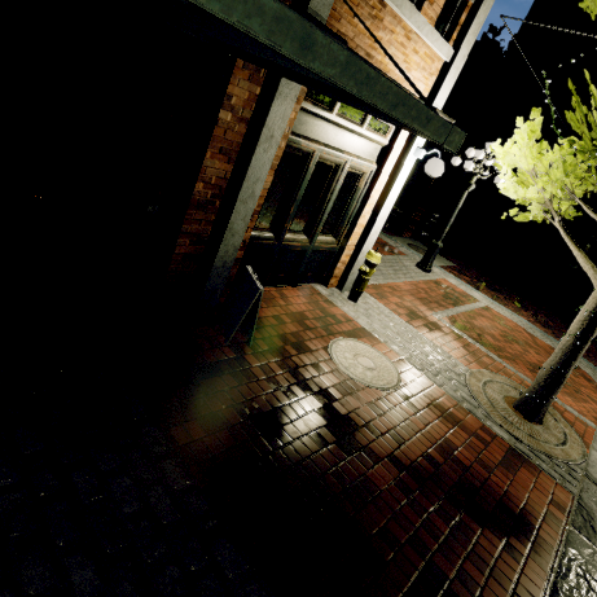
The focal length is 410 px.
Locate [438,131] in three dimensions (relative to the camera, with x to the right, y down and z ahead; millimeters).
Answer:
(764, -912, 2135)

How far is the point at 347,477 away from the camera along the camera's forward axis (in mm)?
3781

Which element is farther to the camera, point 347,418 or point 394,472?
point 347,418

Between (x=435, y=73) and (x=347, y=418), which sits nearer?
(x=347, y=418)

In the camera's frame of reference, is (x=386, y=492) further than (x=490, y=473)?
No

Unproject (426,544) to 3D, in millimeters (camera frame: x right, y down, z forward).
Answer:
(1052, 1977, 3480)

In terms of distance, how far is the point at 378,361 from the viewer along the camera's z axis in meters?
5.68

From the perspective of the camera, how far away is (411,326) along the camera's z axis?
7.31 m

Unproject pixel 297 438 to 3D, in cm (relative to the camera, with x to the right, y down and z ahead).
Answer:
(0, 127, 396)

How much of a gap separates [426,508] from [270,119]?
4050 mm

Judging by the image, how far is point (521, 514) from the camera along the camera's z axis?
13.9ft

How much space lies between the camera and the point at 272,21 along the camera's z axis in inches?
46.7

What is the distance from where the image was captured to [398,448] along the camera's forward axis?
4.37m

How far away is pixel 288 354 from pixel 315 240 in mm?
2168

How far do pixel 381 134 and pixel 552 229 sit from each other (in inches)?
873

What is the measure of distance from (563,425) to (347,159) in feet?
17.1

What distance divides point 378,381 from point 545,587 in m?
2.43

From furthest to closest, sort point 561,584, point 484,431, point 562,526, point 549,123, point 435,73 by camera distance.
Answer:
point 549,123 > point 435,73 > point 484,431 > point 562,526 > point 561,584

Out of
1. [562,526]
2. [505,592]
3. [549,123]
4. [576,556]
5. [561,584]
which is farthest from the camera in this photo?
[549,123]

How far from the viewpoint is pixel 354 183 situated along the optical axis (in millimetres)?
6585

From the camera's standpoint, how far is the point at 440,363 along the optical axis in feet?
21.3

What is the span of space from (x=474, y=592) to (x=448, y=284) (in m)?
8.72

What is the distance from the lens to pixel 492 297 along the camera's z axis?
1237 centimetres
